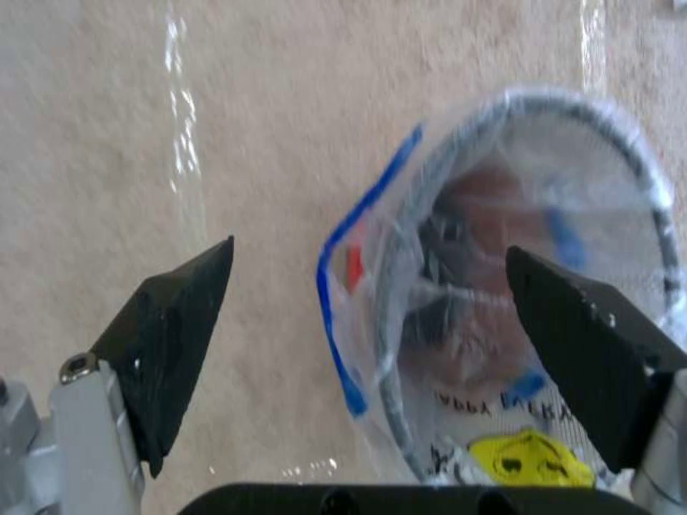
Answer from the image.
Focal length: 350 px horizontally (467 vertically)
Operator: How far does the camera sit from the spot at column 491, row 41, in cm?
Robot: 50.2
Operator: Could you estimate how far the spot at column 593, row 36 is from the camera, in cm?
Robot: 53.5
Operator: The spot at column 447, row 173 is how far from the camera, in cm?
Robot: 23.6
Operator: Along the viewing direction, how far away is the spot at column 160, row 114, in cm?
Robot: 43.7
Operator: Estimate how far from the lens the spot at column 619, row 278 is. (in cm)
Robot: 27.8
